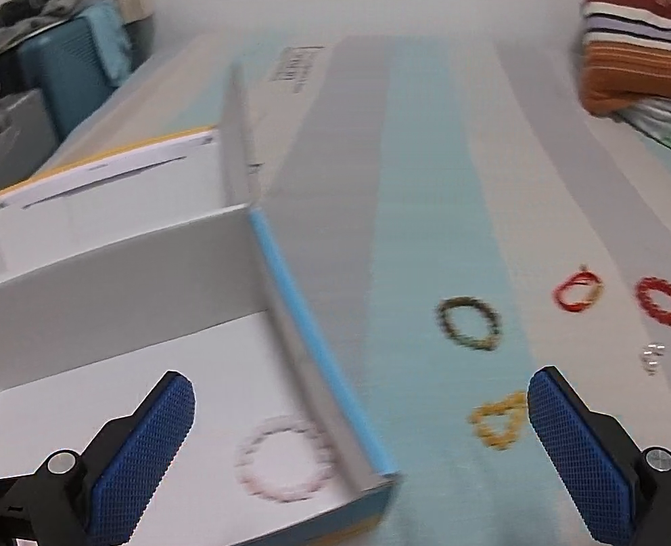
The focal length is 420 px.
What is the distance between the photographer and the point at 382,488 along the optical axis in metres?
0.170

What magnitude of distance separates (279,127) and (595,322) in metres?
0.604

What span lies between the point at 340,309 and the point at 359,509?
230mm

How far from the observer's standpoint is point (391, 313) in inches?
15.26

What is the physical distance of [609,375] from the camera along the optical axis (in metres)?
0.316

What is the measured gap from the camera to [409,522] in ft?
0.824

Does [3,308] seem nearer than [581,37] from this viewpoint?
Yes

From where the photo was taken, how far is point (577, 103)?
2.656 ft

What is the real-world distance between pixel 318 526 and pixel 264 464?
121 mm

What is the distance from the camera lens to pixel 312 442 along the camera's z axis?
0.297 meters

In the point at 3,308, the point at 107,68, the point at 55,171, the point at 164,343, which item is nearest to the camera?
the point at 3,308

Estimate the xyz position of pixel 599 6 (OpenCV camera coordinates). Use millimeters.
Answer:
(608, -623, 675)

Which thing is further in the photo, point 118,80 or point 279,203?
point 118,80

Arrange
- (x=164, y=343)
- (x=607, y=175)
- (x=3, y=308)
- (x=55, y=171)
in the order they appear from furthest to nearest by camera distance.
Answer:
(x=607, y=175) > (x=55, y=171) > (x=164, y=343) > (x=3, y=308)

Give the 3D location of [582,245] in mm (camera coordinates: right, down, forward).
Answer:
(306, -33, 451)

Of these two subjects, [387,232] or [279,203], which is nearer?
[387,232]

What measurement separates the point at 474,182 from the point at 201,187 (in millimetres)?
378

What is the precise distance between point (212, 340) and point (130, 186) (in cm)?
25.9

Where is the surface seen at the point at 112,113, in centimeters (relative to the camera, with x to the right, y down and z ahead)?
(-48.8, -33.9, 76.1)

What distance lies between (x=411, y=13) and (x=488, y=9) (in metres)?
0.233

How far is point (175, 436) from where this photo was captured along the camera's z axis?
101 mm

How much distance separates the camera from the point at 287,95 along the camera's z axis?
832mm

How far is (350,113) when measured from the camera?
75.1 centimetres
